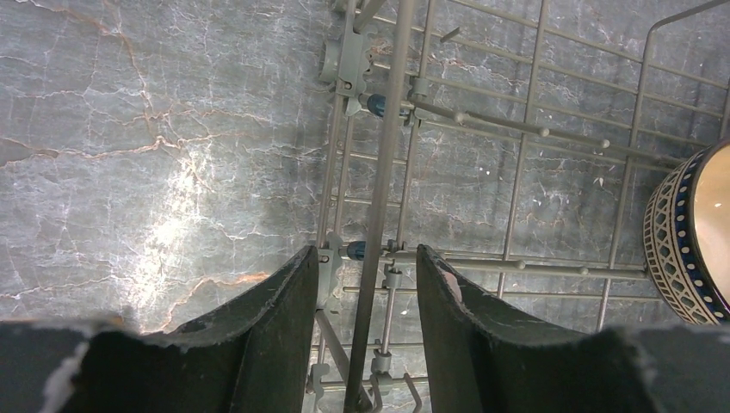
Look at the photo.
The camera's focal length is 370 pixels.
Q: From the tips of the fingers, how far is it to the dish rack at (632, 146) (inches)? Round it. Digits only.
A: 13
